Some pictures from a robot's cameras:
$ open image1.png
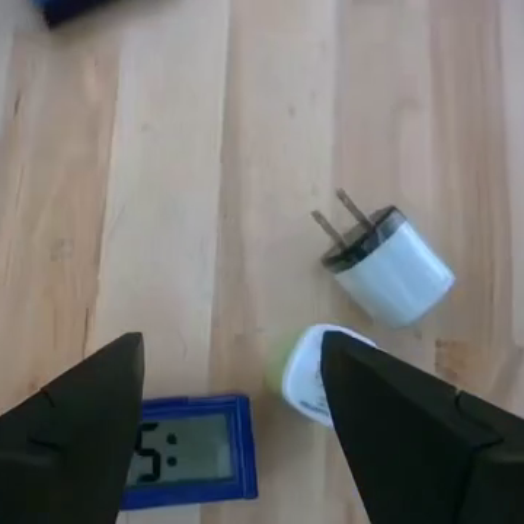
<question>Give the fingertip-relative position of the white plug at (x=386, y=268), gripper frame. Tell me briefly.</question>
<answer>It needs 54 millimetres right, 1 millimetre up and 51 millimetres forward.</answer>
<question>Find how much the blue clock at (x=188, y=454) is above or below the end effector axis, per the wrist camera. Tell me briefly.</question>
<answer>Go 58 millimetres down.</answer>
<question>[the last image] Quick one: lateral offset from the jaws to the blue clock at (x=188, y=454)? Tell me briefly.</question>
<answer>Around 12 millimetres left.</answer>
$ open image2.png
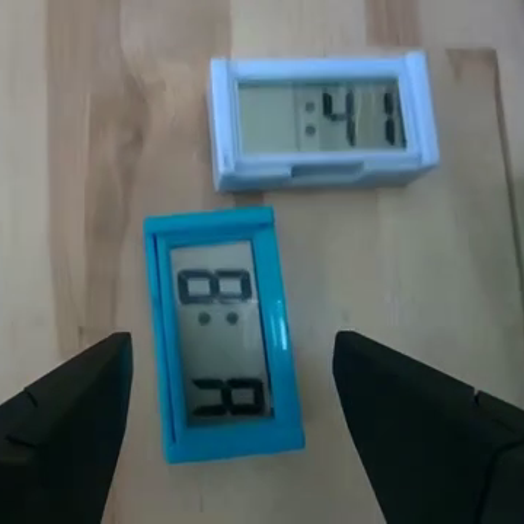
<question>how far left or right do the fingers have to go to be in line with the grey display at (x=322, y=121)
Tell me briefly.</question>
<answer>Close to 26 millimetres right.</answer>
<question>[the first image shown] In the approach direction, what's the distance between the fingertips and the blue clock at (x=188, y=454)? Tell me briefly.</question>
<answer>30 millimetres from the fingertips.</answer>
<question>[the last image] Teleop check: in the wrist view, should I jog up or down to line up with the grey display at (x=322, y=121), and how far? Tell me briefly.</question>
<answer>Jog 49 millimetres up.</answer>
